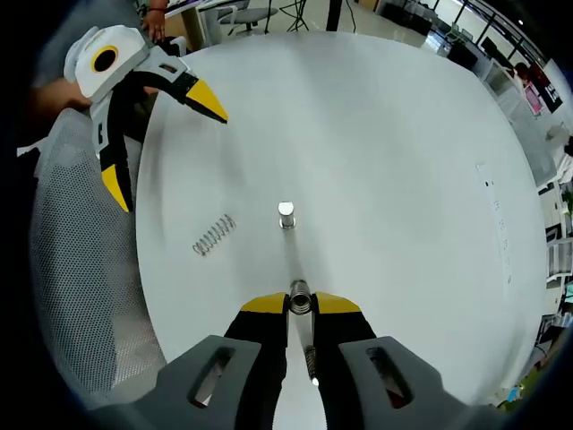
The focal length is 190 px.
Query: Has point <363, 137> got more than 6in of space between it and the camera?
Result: yes
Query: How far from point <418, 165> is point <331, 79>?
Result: Approximately 7.7in.
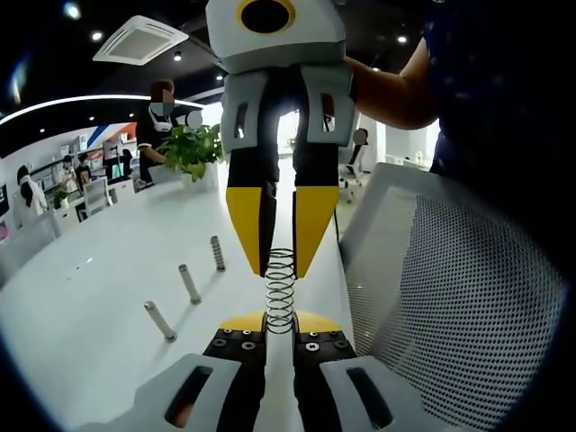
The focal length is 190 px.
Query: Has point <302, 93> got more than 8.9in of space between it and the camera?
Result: no
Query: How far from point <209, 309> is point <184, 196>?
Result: Approximately 27.1in.
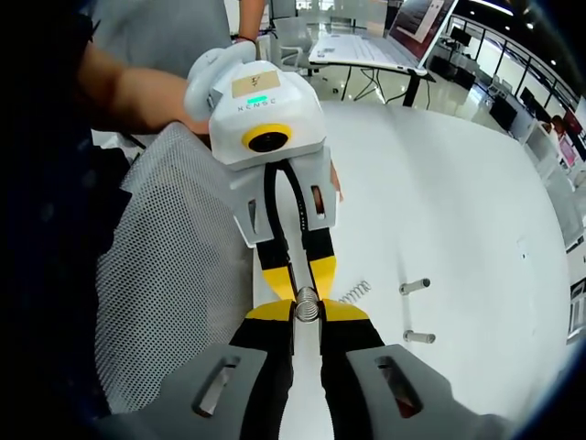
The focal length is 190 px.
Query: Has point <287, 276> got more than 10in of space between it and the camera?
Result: no
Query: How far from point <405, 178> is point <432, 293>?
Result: Approximately 8.2in.
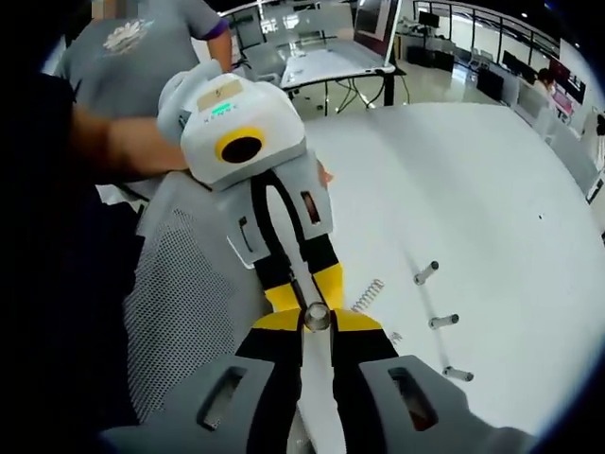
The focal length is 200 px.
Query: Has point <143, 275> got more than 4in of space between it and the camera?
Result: yes
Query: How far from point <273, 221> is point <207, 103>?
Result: Approximately 10.3in.
